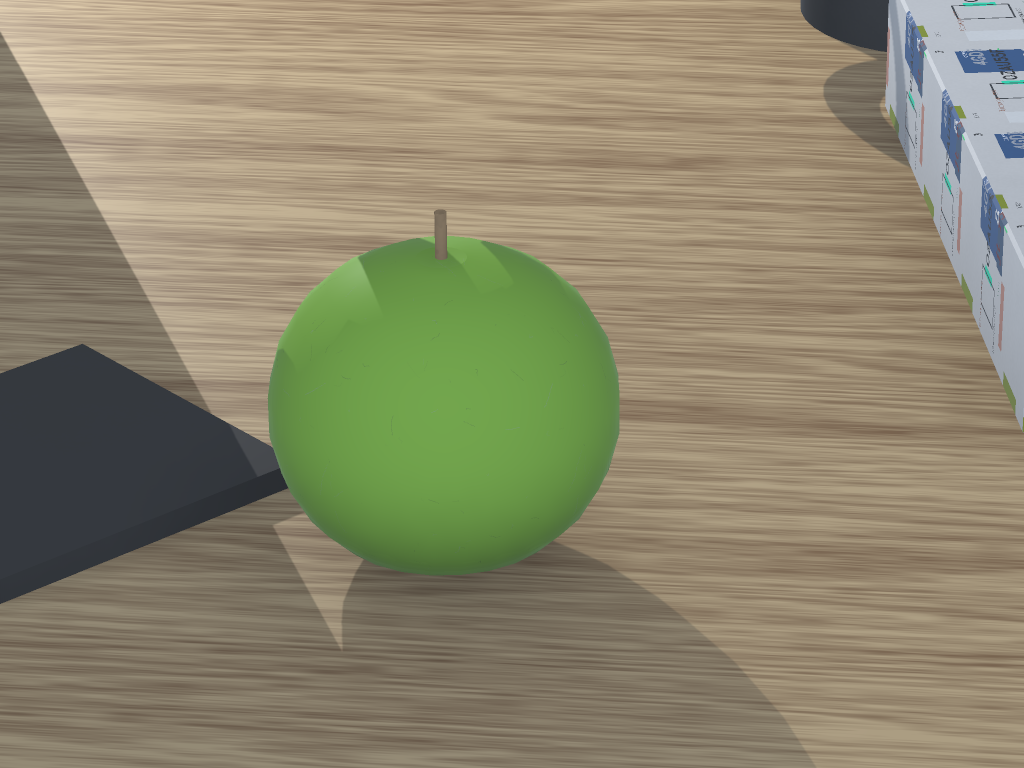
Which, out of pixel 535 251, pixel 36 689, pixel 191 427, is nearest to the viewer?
pixel 36 689

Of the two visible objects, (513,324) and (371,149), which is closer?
(513,324)

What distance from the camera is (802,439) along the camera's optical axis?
2.836ft

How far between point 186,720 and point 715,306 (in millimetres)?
220

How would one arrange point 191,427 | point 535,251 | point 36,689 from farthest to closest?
point 535,251 > point 191,427 > point 36,689

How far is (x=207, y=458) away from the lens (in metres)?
0.847

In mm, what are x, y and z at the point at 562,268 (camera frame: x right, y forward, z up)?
(12, 948, 28)

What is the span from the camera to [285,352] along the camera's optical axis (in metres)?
0.793

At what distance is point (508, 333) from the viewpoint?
0.776m

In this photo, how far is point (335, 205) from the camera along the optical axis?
3.228ft

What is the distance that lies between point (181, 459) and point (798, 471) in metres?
0.135

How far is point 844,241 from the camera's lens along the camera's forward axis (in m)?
0.961

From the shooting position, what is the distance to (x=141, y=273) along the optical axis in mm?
948

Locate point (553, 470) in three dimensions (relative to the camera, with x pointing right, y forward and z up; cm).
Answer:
(0.8, 78.0, -1.7)

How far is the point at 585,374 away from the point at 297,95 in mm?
286

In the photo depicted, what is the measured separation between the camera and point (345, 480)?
0.779 meters

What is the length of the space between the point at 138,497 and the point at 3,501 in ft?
0.095

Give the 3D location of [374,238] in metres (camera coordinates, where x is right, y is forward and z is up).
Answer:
(-0.034, 0.965, 0.036)

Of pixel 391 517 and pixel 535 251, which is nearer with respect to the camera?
pixel 391 517

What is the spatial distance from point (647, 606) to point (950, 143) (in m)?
0.194

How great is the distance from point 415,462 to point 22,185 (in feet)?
0.850

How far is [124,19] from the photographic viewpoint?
1.104 m
